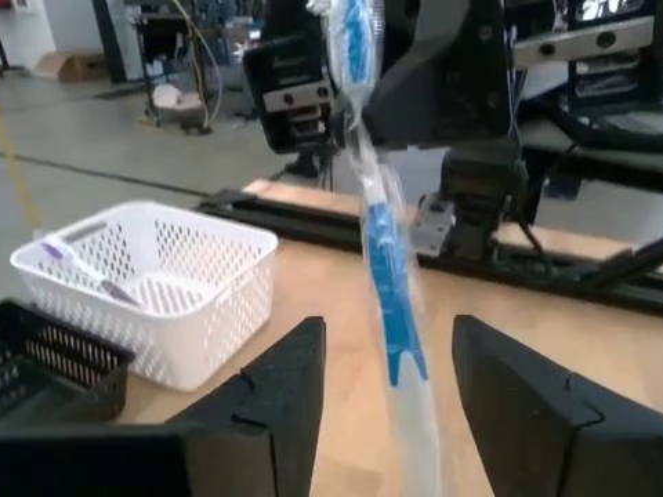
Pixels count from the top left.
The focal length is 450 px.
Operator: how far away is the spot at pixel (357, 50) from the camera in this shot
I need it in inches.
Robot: 5.5 in.
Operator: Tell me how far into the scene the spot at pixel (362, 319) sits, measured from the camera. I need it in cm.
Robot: Roughly 45.2 cm.
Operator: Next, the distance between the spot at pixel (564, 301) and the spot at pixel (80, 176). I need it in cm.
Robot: About 344.2 cm, straight-line.
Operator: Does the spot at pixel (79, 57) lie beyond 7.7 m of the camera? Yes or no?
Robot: no
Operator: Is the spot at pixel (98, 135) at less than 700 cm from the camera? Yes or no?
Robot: yes
